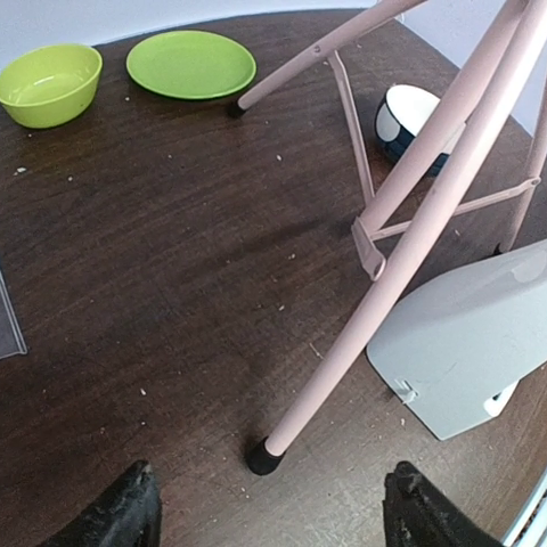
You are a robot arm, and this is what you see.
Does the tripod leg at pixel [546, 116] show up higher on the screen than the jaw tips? yes
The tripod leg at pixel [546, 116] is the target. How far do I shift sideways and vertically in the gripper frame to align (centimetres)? right: 17.4 cm and up: 10.8 cm
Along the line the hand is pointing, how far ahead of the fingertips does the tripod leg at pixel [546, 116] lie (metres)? 0.151 m
